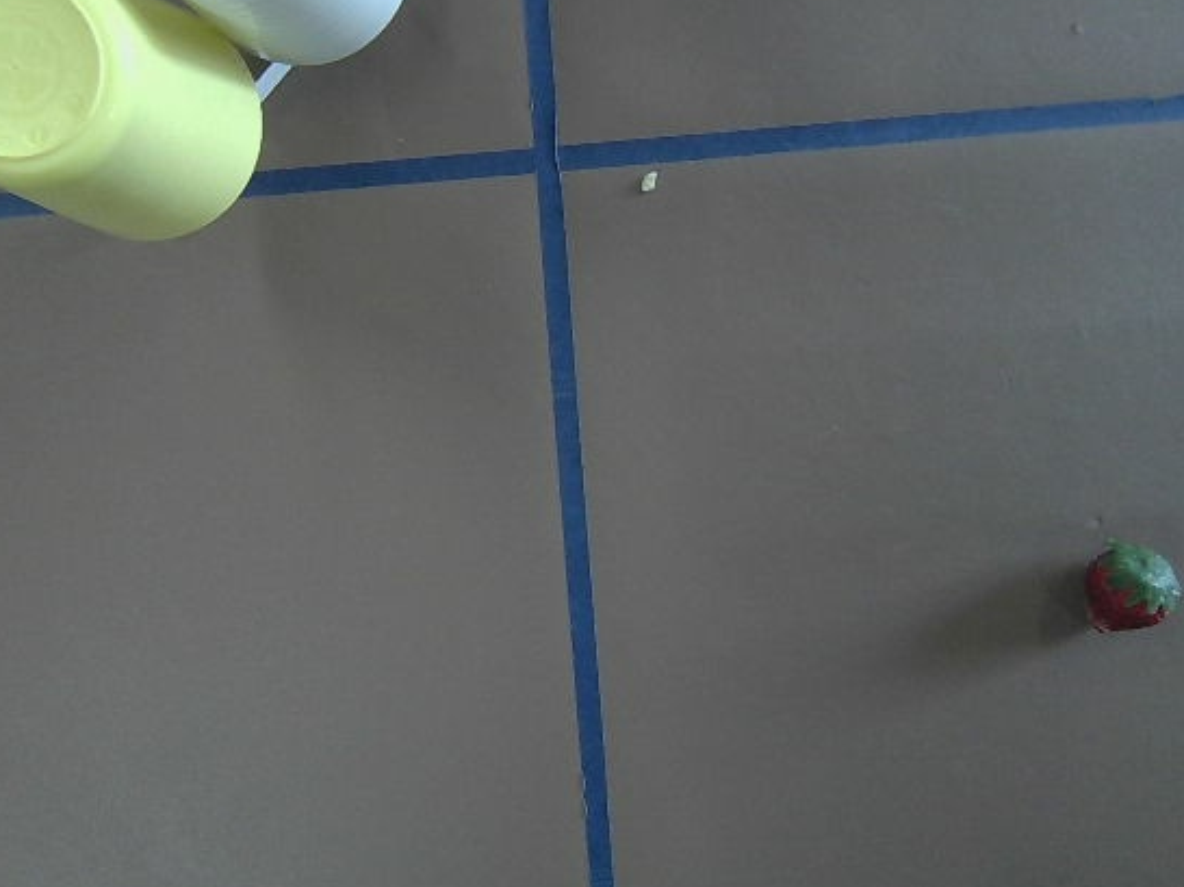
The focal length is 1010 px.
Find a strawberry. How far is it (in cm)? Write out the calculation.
Location: (1133, 586)
Edge pixels: (1133, 545), (1133, 630)
Size in pixels = 630 - 545 = 85 px
Actual size ~ 3.1 cm
Depth = focal length * actual size / size in pixels = 1010 * 3.1 / 85 = 36.8 cm
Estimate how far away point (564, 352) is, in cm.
40.0
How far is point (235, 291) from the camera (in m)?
0.403
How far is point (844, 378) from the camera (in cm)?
39.7
